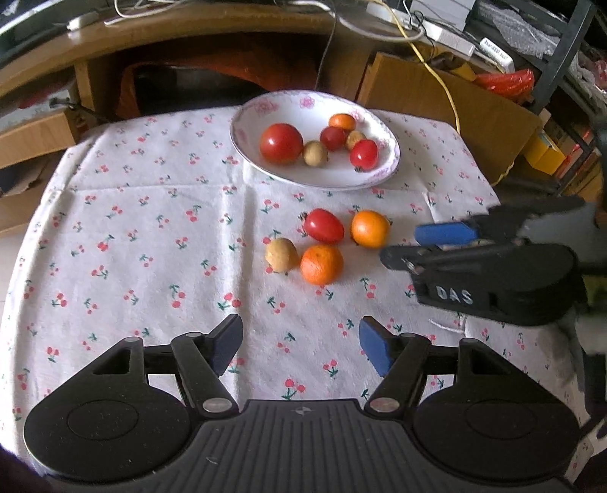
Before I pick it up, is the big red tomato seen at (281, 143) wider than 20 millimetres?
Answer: Yes.
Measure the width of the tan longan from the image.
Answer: Looks like 23 millimetres.
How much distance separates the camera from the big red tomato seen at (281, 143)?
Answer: Approximately 245 millimetres.
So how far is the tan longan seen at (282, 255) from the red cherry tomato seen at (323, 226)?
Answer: It comes to 44 millimetres.
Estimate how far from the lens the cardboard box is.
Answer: Maybe 345 millimetres.
